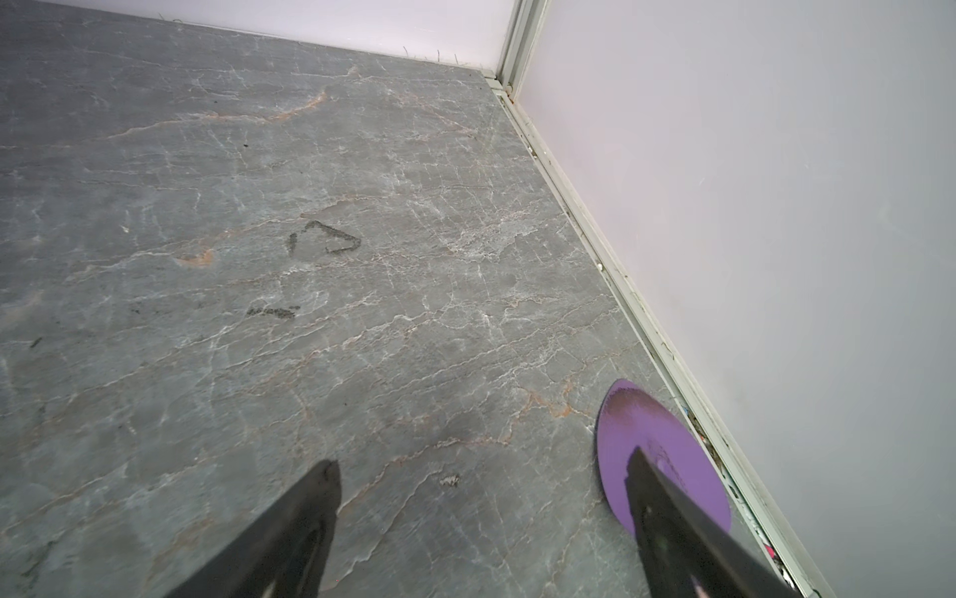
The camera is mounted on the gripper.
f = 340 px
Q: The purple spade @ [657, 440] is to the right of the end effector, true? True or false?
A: true
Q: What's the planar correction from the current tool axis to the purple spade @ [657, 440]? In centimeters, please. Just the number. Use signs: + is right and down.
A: (11.3, 8.9)
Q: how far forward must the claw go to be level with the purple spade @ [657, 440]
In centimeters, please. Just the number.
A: 8.7
